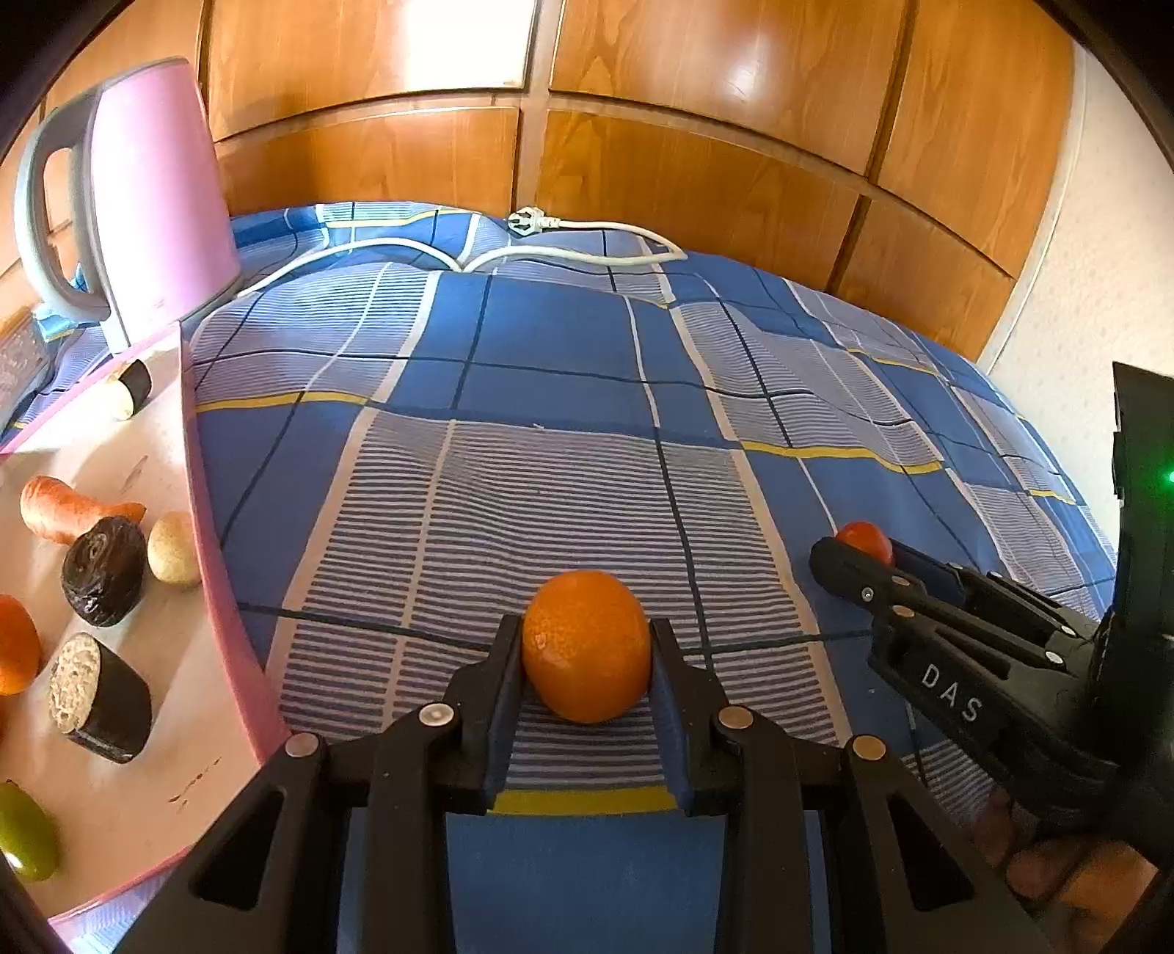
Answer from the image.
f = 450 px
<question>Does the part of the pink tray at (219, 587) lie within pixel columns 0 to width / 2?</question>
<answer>yes</answer>
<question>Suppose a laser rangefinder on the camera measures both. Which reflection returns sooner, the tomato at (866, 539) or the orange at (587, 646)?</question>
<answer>the orange</answer>
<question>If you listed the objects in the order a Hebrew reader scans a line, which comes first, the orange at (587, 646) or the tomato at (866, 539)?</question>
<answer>the tomato</answer>
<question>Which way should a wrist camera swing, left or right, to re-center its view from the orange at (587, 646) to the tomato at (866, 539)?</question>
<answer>right</answer>
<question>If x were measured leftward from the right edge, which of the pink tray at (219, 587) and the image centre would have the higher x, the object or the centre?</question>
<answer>the object</answer>
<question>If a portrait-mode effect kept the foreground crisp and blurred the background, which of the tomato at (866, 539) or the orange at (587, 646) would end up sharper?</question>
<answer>the orange</answer>
